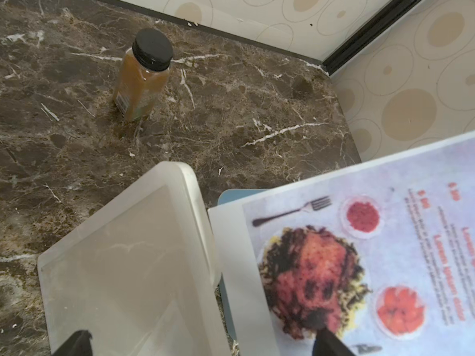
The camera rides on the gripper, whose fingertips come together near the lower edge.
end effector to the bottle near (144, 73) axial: 0.26 m
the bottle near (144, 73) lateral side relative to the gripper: Left
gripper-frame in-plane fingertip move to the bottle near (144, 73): 0.06 m to the left and 0.06 m up
